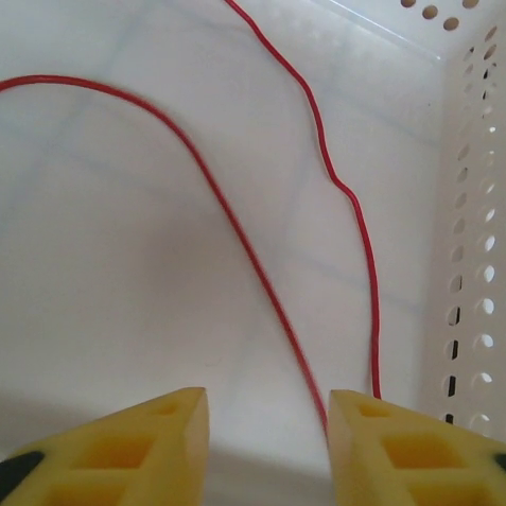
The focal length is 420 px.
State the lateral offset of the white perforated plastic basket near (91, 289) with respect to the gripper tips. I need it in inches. 2.5in left.
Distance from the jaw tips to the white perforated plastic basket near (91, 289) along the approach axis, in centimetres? 6.1cm.
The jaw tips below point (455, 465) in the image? No.
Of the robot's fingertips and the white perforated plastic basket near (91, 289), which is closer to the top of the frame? The white perforated plastic basket near (91, 289).
